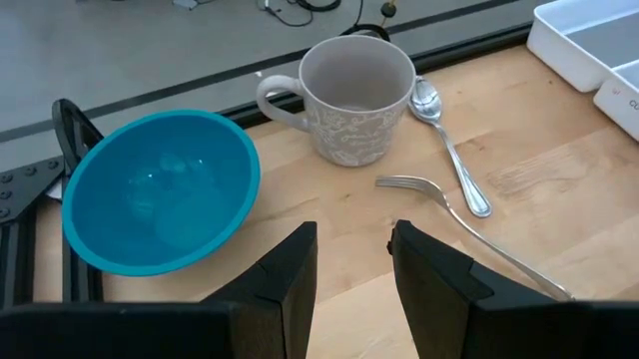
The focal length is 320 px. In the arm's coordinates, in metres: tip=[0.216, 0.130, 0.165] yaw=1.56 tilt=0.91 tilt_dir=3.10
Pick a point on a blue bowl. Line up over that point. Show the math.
Blue bowl: at (160, 189)
Going straight down, the gripper lands at: (327, 323)
Gap right in the image: about -0.158 m
Gap up in the image: about 0.113 m
Image right, in the arm's axes = (cos(yaw), sin(yaw)) = (cos(1.56), sin(1.56)) = (0.011, 1.000)
Image up, in the arm's axes = (-sin(yaw), cos(yaw)) = (-1.000, 0.011)
Move = gap right * image right + gap up * image up = -0.158 * (0.011, 1.000) + 0.113 * (-1.000, 0.011) = (-0.115, -0.157) m
Target = tip + move = (0.216, 0.130) + (-0.115, -0.157) = (0.101, -0.027) m
Length of the move = sqrt((-0.115)^2 + (-0.157)^2) = 0.195 m
Lined up already (within 0.02 m)? 0.195 >= 0.02, so no
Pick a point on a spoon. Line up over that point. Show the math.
Spoon: at (450, 140)
Going straight down, the gripper lands at: (327, 323)
Gap right in the image: about 0.139 m
Gap up in the image: about 0.190 m
Image right, in the arm's axes = (cos(yaw), sin(yaw)) = (cos(1.56), sin(1.56)) = (0.011, 1.000)
Image up, in the arm's axes = (-sin(yaw), cos(yaw)) = (-1.000, 0.011)
Move = gap right * image right + gap up * image up = 0.139 * (0.011, 1.000) + 0.190 * (-1.000, 0.011) = (-0.188, 0.141) m
Target = tip + move = (0.216, 0.130) + (-0.188, 0.141) = (0.028, 0.271) m
Length of the move = sqrt((-0.188)^2 + 0.141^2) = 0.235 m
Lined up already (within 0.02 m)? 0.235 >= 0.02, so no
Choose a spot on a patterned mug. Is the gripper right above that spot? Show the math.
Patterned mug: at (355, 100)
Going straight down, the gripper lands at: (327, 323)
Gap right in the image: about 0.033 m
Gap up in the image: about 0.227 m
Image right, in the arm's axes = (cos(yaw), sin(yaw)) = (cos(1.56), sin(1.56)) = (0.011, 1.000)
Image up, in the arm's axes = (-sin(yaw), cos(yaw)) = (-1.000, 0.011)
Move = gap right * image right + gap up * image up = 0.033 * (0.011, 1.000) + 0.227 * (-1.000, 0.011) = (-0.227, 0.035) m
Target = tip + move = (0.216, 0.130) + (-0.227, 0.035) = (-0.011, 0.165) m
Length of the move = sqrt((-0.227)^2 + 0.035^2) = 0.230 m
Lined up (within 0.02 m)? 0.230 >= 0.02, so no
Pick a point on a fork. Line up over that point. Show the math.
Fork: at (469, 229)
Going straight down, the gripper lands at: (327, 323)
Gap right in the image: about 0.131 m
Gap up in the image: about 0.078 m
Image right, in the arm's axes = (cos(yaw), sin(yaw)) = (cos(1.56), sin(1.56)) = (0.011, 1.000)
Image up, in the arm's axes = (-sin(yaw), cos(yaw)) = (-1.000, 0.011)
Move = gap right * image right + gap up * image up = 0.131 * (0.011, 1.000) + 0.078 * (-1.000, 0.011) = (-0.077, 0.132) m
Target = tip + move = (0.216, 0.130) + (-0.077, 0.132) = (0.139, 0.262) m
Length of the move = sqrt((-0.077)^2 + 0.132^2) = 0.153 m
Lined up already (within 0.02 m)? 0.153 >= 0.02, so no
